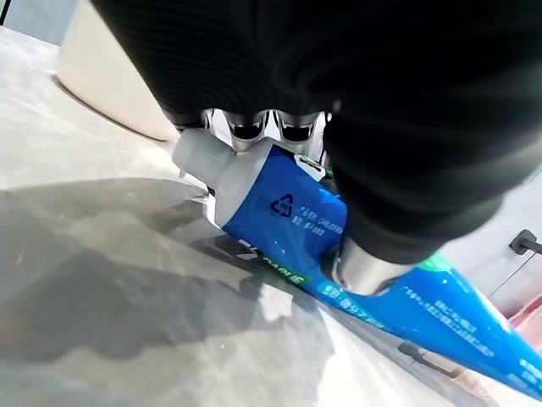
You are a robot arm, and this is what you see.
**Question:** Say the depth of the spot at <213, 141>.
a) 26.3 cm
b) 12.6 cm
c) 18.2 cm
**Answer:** b) 12.6 cm

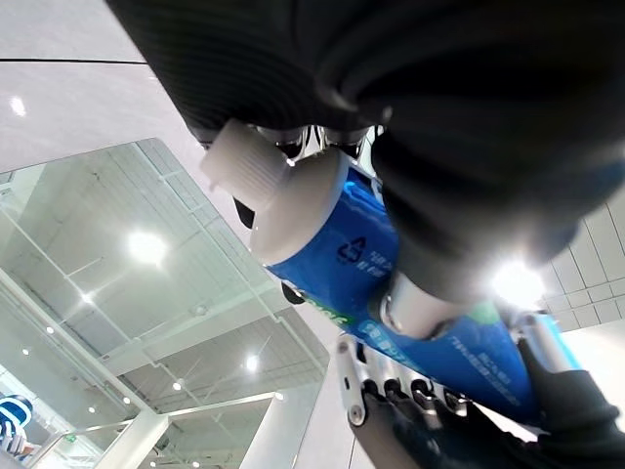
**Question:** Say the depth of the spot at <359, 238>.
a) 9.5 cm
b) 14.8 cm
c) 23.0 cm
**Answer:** a) 9.5 cm

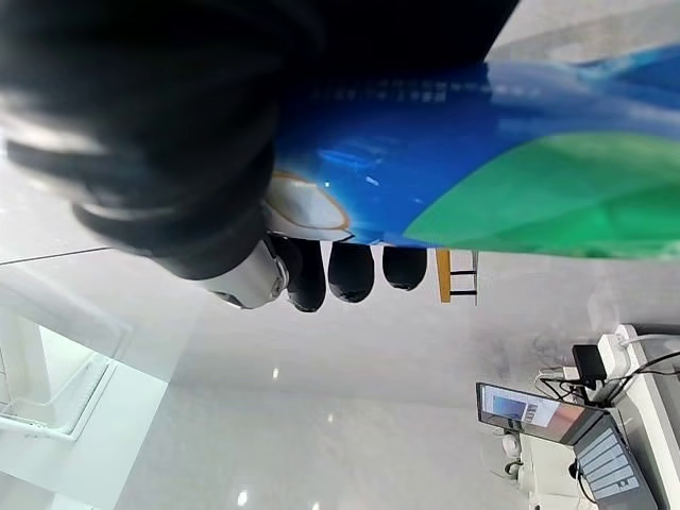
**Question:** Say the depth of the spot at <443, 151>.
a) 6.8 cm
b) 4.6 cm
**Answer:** a) 6.8 cm

